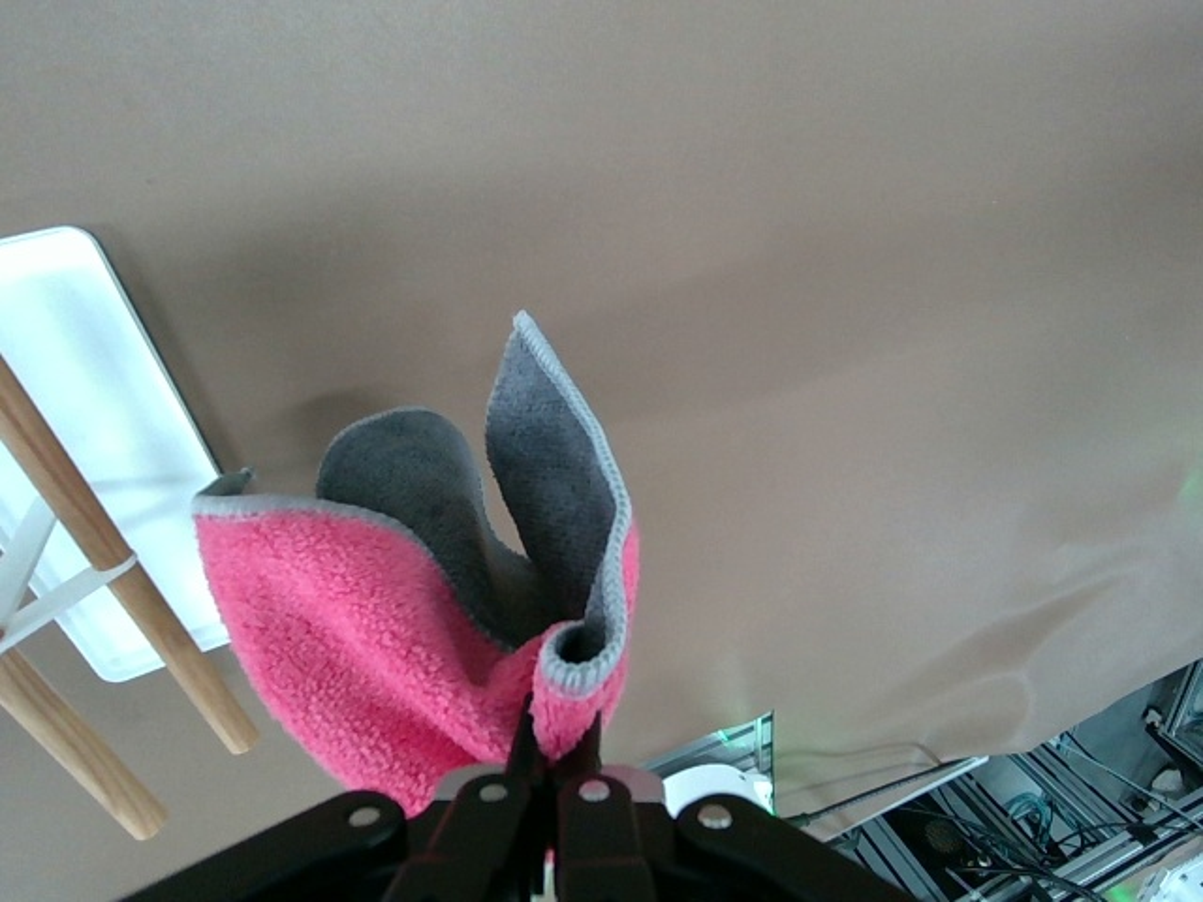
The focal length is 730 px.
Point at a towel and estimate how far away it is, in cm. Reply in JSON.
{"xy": [395, 634], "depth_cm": 16.9}
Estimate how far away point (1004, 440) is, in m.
0.630
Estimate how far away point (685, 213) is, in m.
0.428
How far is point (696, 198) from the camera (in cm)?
42.6
